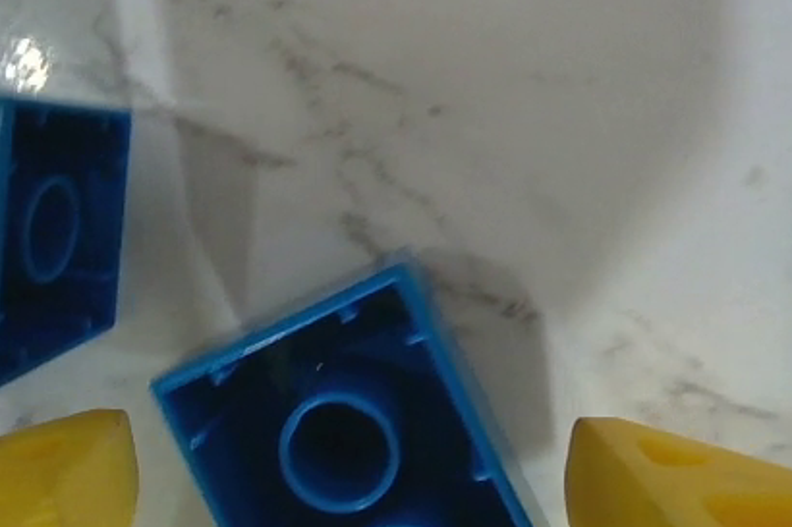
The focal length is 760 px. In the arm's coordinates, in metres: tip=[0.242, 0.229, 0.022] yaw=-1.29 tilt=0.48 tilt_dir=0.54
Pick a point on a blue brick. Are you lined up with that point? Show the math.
Blue brick: pixel (348, 462)
Spot straight below the gripper: (352, 453)
Error right in the picture ≈ 0.000 m
Error up in the picture ≈ 0.001 m
Picture right, in the arm's axes = (cos(yaw), sin(yaw)) = (cos(-1.29), sin(-1.29)) = (0.277, -0.961)
Picture up, in the arm's axes = (-sin(yaw), cos(yaw)) = (0.961, 0.277)
Move = error right × picture right + error up × picture up = 0.000 × (0.277, -0.961) + 0.001 × (0.961, 0.277) = (0.001, 0.000) m
Target = tip + move = (0.242, 0.229) + (0.001, 0.000) = (0.243, 0.229) m
Length of the move = √(0.001² + 0.000²) = 0.001 m
Lined up (within 0.02 m)? 0.001 < 0.02, so yes
